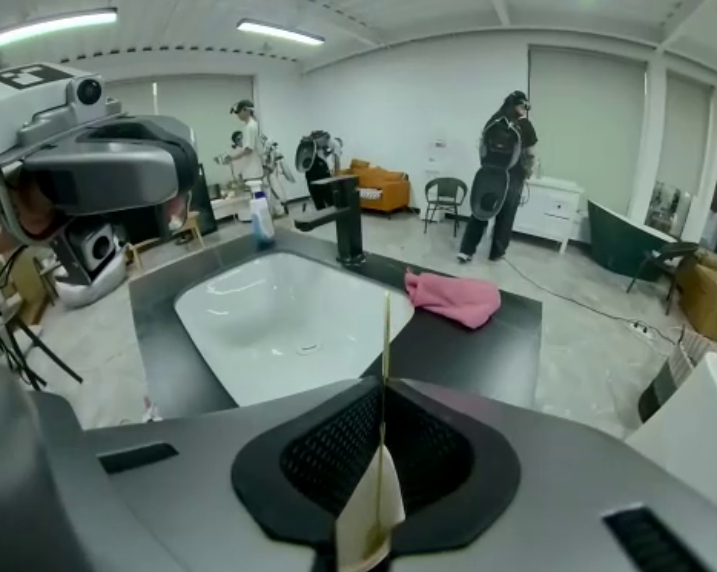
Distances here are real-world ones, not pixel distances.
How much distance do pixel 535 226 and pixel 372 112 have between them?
9.817 feet

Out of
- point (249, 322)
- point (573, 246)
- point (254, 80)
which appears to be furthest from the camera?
point (254, 80)

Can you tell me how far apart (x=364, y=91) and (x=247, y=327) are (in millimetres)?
4173

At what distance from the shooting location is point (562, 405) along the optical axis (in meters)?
0.903

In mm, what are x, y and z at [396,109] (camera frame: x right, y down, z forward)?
(530, -2674, 2930)

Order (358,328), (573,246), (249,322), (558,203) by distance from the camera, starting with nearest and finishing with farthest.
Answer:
(358,328), (249,322), (558,203), (573,246)

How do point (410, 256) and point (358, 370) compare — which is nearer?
point (358, 370)

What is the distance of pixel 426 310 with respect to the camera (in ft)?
1.151

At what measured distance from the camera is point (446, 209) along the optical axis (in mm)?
2895

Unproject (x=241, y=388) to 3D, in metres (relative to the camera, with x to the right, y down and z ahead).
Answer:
(-0.151, 0.133, 0.280)

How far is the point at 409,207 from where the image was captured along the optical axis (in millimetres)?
3611

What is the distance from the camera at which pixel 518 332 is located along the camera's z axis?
11.59 inches

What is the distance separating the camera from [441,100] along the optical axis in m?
2.510

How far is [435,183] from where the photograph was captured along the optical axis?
2.734 meters

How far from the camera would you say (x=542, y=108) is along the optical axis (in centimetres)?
187.6

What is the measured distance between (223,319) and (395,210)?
3520 millimetres

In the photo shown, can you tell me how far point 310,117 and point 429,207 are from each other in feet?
10.343

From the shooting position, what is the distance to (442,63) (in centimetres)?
222.2

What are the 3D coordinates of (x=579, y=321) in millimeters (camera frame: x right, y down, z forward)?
(1667, 311, 1328)

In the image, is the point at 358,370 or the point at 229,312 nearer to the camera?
the point at 358,370

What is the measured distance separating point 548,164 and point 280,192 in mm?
3825

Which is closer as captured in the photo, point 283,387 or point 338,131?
point 283,387

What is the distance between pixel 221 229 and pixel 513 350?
4052 mm
